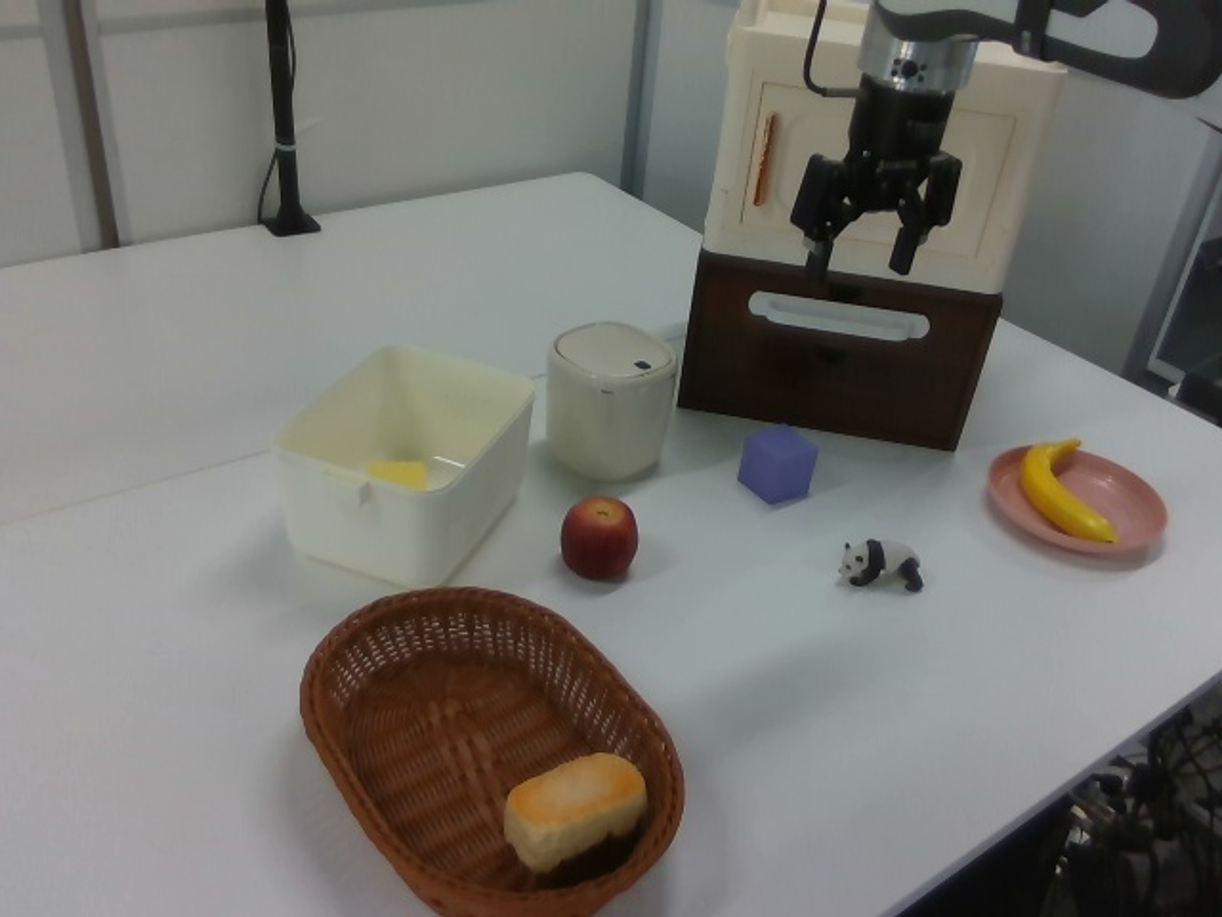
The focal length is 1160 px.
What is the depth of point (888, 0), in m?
0.757
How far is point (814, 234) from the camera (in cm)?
94.8
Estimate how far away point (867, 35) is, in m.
0.896
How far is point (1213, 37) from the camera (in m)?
0.618
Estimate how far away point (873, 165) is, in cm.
93.7
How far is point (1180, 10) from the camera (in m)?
0.625
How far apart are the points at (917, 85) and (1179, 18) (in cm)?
27.0
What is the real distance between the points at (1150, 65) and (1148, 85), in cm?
1.1
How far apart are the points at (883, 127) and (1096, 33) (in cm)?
25.8
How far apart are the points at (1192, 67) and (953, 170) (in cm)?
34.8
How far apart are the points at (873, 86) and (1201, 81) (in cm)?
32.3
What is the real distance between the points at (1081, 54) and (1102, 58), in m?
0.013
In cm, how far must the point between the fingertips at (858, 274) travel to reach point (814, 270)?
5.6
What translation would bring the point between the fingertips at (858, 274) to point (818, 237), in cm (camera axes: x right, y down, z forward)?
-4.4, -2.2, -5.2
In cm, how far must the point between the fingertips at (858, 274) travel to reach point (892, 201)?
7.1
